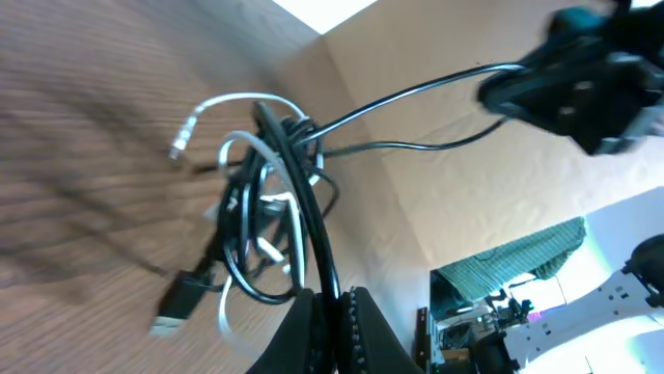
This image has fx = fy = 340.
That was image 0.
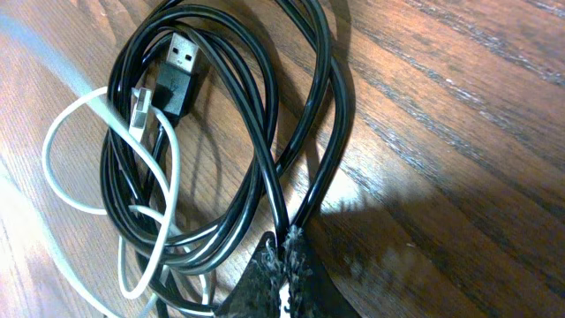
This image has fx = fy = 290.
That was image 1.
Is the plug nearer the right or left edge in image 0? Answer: left
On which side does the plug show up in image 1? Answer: left
